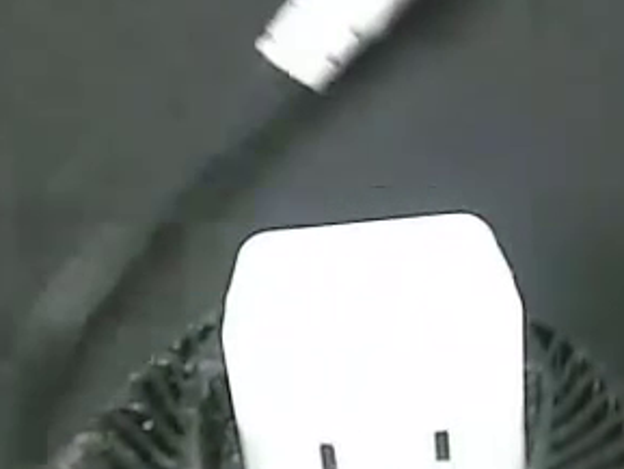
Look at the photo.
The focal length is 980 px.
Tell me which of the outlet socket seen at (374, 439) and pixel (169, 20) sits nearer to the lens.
the outlet socket seen at (374, 439)
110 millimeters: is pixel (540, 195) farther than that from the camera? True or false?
true
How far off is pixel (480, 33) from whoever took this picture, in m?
0.218 meters
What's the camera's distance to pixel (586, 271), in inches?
8.6 inches
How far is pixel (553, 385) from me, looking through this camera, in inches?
4.5 inches
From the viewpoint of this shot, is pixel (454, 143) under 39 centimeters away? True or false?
true
